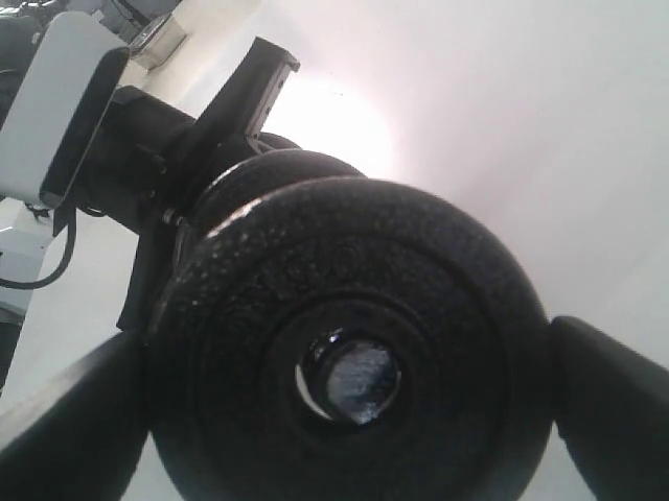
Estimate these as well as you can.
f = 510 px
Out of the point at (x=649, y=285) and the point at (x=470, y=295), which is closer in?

The point at (x=470, y=295) is closer to the camera.

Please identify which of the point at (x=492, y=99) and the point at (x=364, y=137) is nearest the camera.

The point at (x=492, y=99), it seems.

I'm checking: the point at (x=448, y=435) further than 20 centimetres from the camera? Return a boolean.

false

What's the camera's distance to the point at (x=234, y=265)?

Somewhere near 9.3 centimetres.

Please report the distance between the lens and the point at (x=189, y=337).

I'd estimate 9.3 centimetres.

